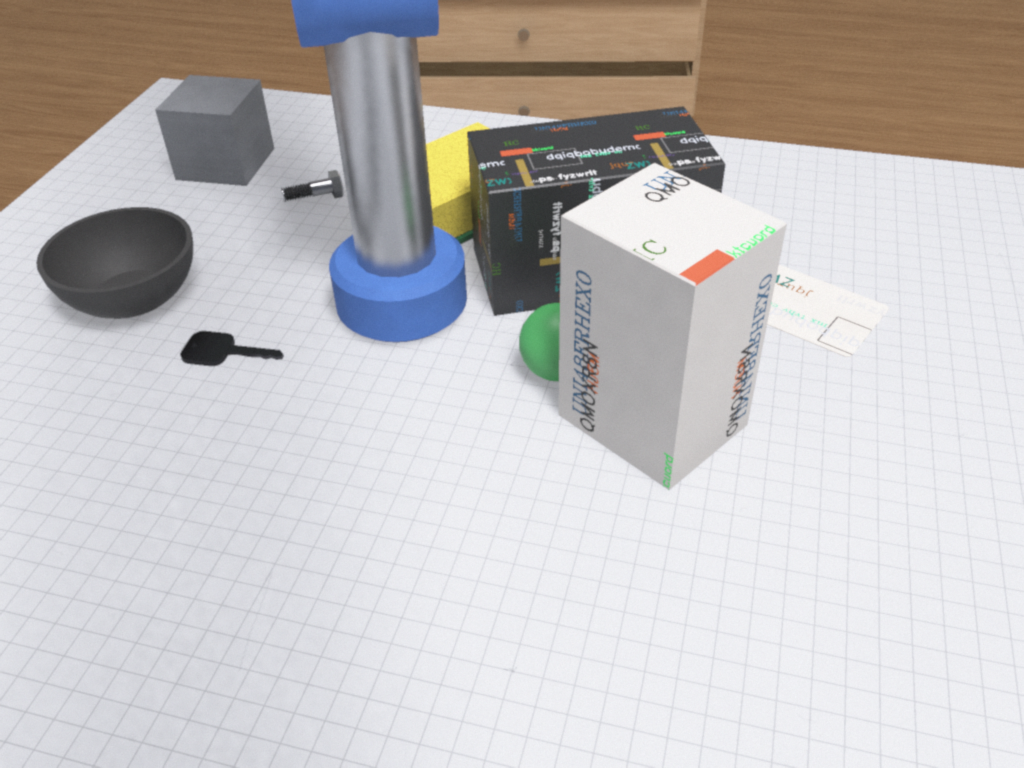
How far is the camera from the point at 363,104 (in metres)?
0.450

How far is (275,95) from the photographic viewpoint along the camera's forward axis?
2.479 ft

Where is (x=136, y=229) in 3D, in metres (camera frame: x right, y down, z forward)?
(-0.222, -0.091, 0.578)

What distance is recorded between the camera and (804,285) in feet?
1.834

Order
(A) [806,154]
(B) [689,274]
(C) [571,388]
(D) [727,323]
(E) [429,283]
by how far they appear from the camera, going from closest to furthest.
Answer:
1. (B) [689,274]
2. (D) [727,323]
3. (C) [571,388]
4. (E) [429,283]
5. (A) [806,154]

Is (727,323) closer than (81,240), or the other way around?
(727,323)

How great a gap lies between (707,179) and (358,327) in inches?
7.92

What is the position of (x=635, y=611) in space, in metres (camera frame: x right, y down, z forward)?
(0.051, 0.093, 0.400)

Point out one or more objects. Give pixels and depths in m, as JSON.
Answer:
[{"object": "bowl", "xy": [118, 261], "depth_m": 0.579}, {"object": "key", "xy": [219, 349], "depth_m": 0.525}]

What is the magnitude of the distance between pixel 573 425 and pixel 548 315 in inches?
2.19

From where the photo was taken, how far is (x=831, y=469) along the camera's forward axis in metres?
0.455

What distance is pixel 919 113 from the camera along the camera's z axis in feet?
7.994

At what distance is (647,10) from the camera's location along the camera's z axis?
2192mm

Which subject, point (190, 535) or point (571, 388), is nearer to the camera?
point (190, 535)

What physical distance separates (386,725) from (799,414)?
0.249 metres

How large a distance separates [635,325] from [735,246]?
2.04 inches

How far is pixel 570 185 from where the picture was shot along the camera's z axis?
1.635 feet

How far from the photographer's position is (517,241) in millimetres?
515
